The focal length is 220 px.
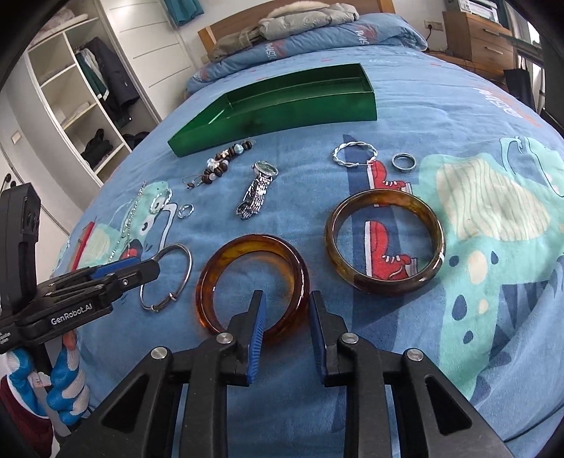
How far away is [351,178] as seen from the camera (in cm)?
15.7

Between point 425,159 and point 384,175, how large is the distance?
0.149 feet

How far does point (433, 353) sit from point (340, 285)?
65 mm

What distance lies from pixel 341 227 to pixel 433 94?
0.990 ft

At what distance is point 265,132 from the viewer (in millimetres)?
244

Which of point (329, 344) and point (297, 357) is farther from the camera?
point (297, 357)

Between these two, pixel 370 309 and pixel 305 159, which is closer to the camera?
pixel 370 309

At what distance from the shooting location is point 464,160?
0.13 m

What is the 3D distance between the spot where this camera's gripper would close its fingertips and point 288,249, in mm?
31

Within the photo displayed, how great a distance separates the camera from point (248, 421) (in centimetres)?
8.9

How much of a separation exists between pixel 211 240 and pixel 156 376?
0.13 meters

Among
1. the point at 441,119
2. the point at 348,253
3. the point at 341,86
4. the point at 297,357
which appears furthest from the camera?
the point at 341,86

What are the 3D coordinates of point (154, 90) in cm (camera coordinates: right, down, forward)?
(-96.2, -109.1, 107.5)

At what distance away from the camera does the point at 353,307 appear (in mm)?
109

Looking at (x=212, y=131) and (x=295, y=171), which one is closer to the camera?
(x=295, y=171)

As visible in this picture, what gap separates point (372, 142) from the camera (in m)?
0.18

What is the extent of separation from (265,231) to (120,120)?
159.5 cm

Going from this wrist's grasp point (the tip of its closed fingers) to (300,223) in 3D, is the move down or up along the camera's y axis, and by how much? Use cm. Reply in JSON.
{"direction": "up", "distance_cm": 4.8}

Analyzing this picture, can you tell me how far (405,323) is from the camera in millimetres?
88

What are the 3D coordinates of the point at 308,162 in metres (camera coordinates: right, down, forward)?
(0.019, -0.069, 0.183)

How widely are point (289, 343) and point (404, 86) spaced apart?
0.40 metres

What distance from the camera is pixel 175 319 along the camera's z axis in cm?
14.1

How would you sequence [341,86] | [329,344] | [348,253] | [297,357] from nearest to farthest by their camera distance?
[329,344]
[297,357]
[348,253]
[341,86]

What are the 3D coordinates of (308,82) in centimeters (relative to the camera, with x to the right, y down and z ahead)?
(4.3, -31.1, 34.3)

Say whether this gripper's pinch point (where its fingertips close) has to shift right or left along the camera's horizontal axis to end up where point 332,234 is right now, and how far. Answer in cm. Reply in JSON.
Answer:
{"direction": "right", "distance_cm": 2.6}

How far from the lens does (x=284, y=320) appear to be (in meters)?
0.11

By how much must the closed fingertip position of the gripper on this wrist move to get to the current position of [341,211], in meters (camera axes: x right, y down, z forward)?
(0.034, -0.055, 0.009)
